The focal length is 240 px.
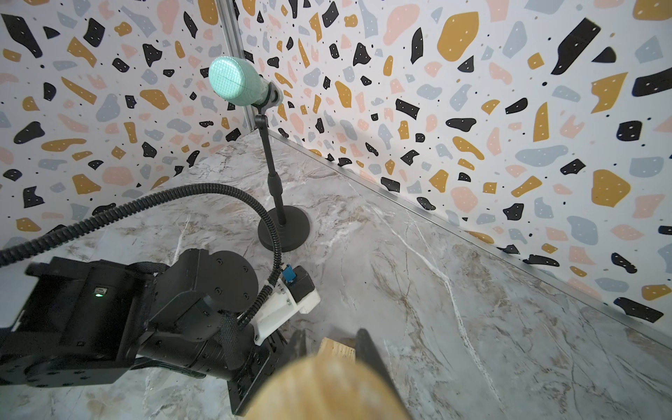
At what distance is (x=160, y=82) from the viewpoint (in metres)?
0.594

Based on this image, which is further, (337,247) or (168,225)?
(168,225)

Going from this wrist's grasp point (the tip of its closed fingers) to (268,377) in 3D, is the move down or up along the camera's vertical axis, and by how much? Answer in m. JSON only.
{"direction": "down", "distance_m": 0.124}

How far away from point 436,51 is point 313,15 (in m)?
0.274

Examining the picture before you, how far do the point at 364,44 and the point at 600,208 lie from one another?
49.5 cm

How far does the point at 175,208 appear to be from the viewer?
57.6cm

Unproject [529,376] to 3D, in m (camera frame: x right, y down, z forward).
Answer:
(0.309, 0.243, 0.366)

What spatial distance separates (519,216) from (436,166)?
18.3 cm

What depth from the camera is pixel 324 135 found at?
684 mm

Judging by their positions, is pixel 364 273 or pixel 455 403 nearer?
pixel 455 403

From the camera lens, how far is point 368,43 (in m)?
0.471

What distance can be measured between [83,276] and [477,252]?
1.983 feet

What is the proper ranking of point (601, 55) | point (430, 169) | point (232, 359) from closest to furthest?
point (232, 359)
point (601, 55)
point (430, 169)

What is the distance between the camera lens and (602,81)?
315 mm

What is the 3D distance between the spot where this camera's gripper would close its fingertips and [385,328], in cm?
35.6

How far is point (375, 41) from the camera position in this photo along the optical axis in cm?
46.0

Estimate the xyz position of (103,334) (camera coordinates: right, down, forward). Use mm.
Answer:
(-173, 89, 179)

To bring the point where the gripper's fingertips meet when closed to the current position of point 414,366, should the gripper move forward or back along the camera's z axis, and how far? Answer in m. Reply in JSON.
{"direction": "back", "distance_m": 0.023}

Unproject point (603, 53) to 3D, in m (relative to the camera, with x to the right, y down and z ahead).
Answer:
(0.349, -0.185, 0.301)

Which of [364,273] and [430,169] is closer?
[364,273]

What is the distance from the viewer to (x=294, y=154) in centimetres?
72.0

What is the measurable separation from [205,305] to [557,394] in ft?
1.654

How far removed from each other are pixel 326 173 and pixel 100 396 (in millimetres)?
573

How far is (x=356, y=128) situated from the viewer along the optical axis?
60.3 cm

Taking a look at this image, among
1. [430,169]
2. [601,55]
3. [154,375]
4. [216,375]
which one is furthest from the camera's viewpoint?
[430,169]

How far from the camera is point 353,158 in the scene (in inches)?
26.20

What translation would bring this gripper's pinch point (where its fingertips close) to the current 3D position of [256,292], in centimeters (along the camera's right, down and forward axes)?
(-7.2, 2.4, 12.9)
